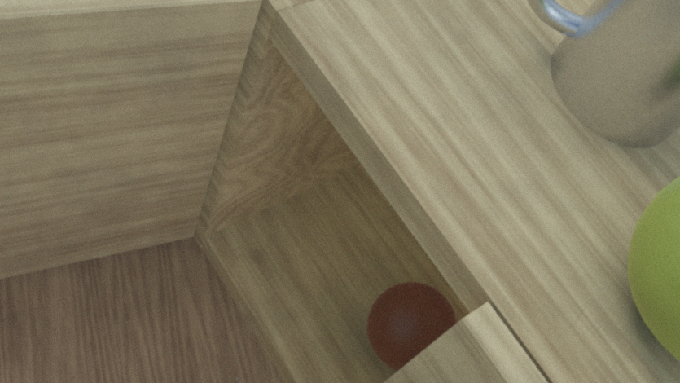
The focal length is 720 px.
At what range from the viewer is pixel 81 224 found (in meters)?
0.415

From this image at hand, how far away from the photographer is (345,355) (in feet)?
1.520

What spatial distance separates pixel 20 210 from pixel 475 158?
238 mm

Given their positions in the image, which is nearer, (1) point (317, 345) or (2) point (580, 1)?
(2) point (580, 1)

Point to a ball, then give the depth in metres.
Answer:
(407, 322), 0.429 metres

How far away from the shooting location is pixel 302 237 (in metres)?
0.498

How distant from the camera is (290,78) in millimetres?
360

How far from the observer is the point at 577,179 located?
0.306 m

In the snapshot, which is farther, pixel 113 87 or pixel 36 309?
pixel 36 309

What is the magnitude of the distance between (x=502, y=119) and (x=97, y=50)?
0.171m

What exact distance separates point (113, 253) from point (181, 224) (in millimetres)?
47

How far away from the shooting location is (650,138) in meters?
0.320

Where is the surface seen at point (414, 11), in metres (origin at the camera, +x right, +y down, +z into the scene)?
(0.034, -0.082, 0.329)

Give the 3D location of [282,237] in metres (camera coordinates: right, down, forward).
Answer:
(-0.039, 0.031, 0.493)

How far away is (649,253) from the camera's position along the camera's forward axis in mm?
248

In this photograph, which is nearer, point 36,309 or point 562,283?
point 562,283

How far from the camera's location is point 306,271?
0.485 meters

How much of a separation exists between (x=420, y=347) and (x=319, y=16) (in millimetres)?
213
